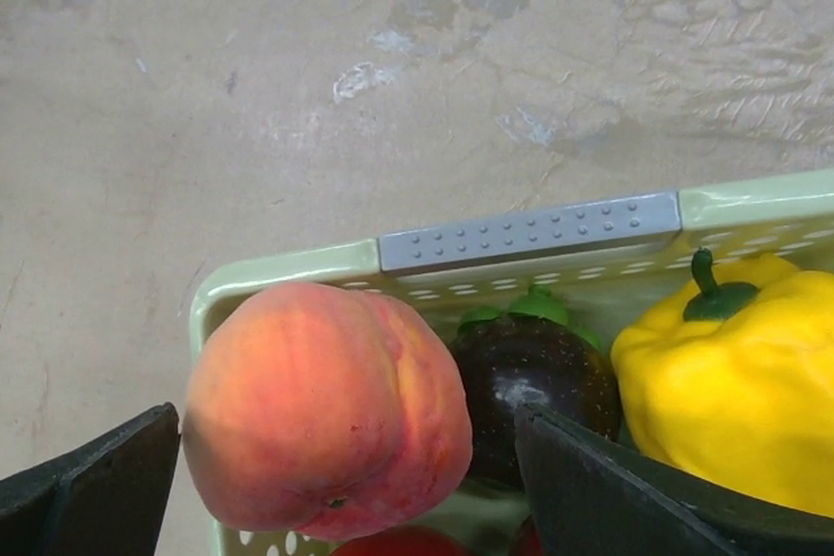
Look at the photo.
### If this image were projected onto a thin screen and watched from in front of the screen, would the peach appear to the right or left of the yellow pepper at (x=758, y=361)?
Left.

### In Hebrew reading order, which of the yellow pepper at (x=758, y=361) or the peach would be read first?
The yellow pepper.

